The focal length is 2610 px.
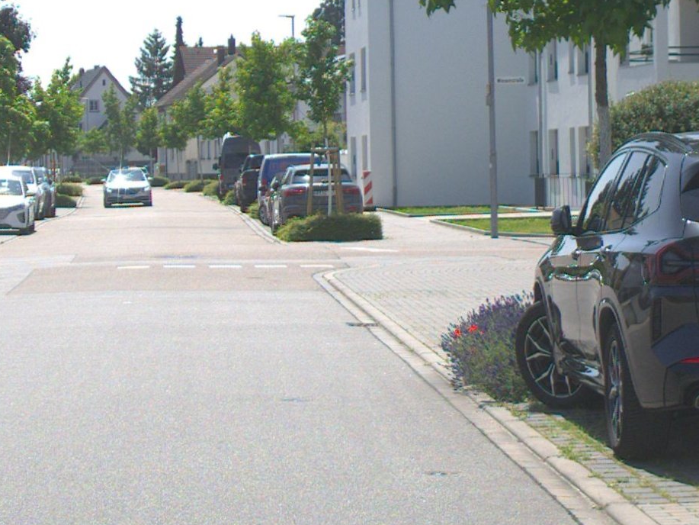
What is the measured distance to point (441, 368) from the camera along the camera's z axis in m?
21.0

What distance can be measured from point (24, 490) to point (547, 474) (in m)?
2.83

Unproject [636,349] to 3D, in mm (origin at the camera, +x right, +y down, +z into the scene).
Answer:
(1480, 444, 13591)

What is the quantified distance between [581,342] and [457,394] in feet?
10.5

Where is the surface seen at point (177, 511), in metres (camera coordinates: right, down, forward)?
(-0.79, 1.14, 12.05)

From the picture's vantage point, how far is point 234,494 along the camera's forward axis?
1273cm

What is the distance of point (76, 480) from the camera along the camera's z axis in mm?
13188

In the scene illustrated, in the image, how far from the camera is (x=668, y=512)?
39.7ft

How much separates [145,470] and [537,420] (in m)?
3.57

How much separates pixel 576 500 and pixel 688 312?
1.07m

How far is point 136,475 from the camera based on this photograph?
13528mm

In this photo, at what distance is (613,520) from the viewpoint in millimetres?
11961

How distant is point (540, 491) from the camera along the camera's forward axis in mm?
12865

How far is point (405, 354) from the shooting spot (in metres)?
22.9

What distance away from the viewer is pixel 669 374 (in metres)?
12.8

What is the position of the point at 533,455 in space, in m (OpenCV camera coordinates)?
(1.02, 1.07, 14.68)

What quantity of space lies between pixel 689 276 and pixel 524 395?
4.78m
